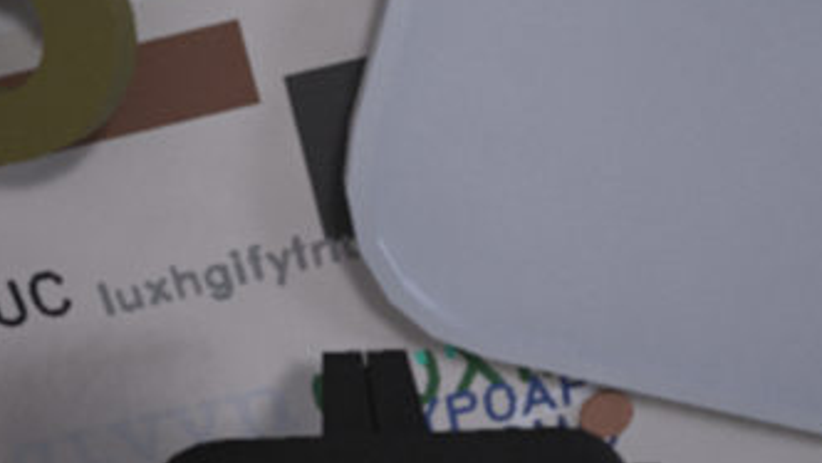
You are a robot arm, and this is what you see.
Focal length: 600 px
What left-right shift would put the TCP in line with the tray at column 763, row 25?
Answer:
right: 0.118 m
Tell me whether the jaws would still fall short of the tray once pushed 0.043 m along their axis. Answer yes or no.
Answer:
no
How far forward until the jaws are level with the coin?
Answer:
about 0.030 m
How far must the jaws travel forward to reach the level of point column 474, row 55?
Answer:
about 0.027 m
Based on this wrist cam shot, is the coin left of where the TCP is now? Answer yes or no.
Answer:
no
